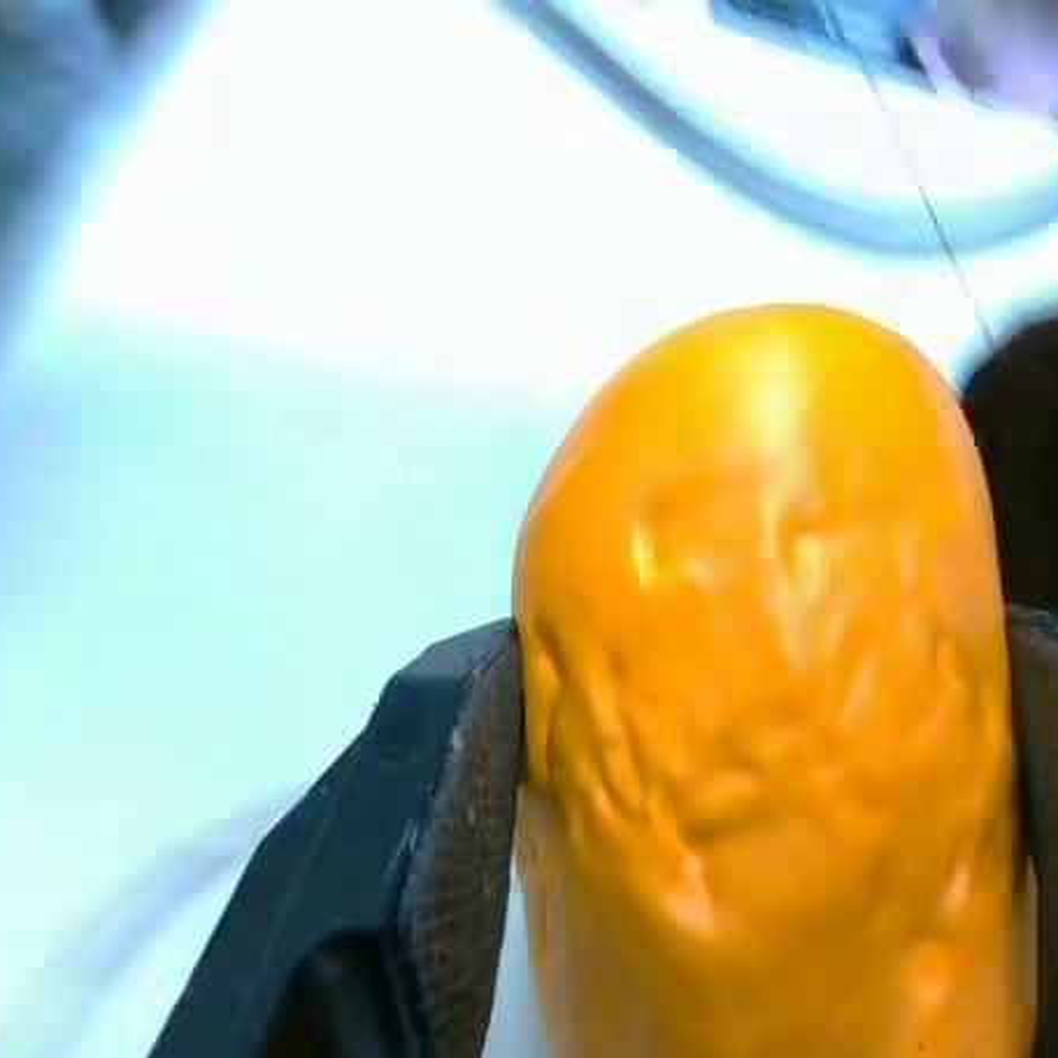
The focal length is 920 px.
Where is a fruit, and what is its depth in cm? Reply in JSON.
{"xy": [773, 859], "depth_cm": 7.6}
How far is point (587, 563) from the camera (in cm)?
8.5
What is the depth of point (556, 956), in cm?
8.7
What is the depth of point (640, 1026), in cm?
7.9
